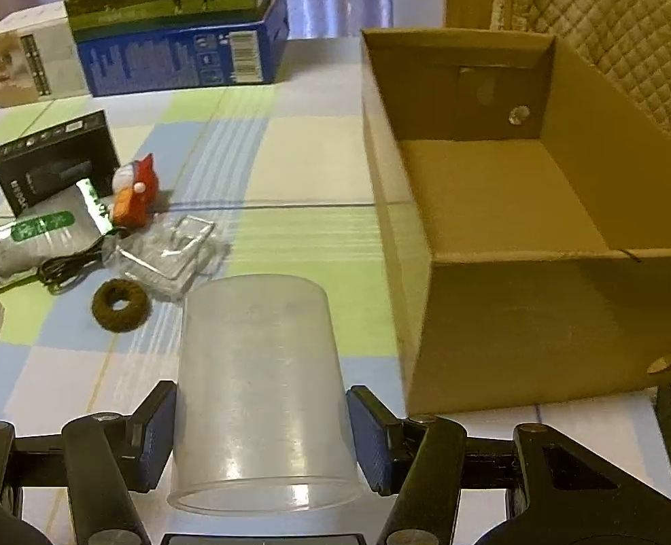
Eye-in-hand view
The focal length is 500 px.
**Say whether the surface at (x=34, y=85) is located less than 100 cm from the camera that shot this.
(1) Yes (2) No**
1

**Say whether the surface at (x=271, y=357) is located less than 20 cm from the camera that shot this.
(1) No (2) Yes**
2

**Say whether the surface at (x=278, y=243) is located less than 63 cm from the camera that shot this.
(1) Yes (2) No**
1

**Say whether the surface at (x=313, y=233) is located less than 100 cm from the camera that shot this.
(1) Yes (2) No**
1

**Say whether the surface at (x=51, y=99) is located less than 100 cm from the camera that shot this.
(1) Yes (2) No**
1

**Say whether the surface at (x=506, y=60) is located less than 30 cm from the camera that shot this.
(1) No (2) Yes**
1

